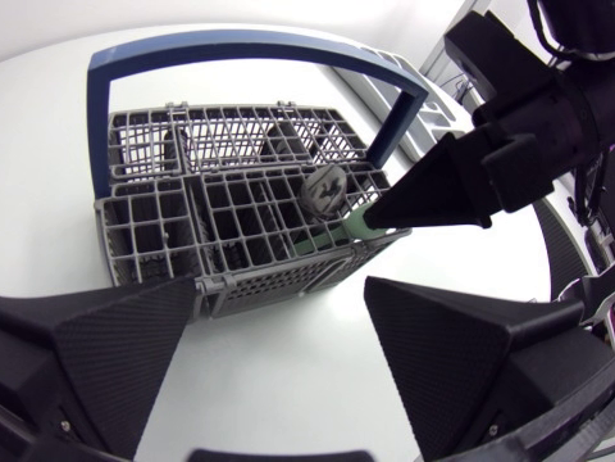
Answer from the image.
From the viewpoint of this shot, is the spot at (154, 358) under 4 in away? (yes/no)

yes

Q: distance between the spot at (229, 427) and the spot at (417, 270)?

11.6 in

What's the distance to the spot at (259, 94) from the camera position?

17.3 in

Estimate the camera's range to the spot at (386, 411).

10.2 in

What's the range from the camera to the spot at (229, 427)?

8.0 in

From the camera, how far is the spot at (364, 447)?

9.1 in

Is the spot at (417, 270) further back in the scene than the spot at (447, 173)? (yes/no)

yes

